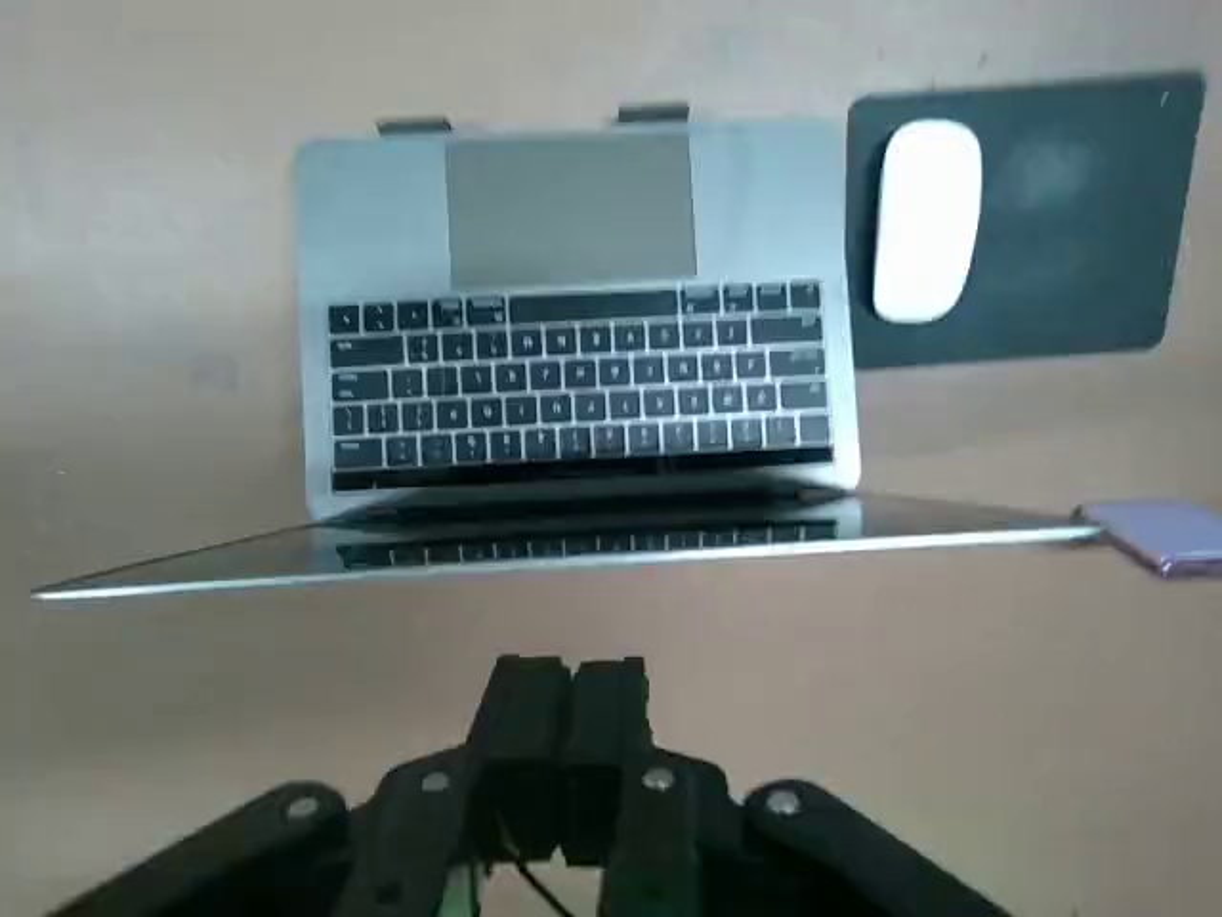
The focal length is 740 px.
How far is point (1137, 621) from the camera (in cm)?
54.1
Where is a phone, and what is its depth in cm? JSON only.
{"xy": [1165, 537], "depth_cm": 45.3}
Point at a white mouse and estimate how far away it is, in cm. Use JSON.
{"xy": [927, 218], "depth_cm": 42.4}
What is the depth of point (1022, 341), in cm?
47.3
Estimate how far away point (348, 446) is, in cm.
40.4
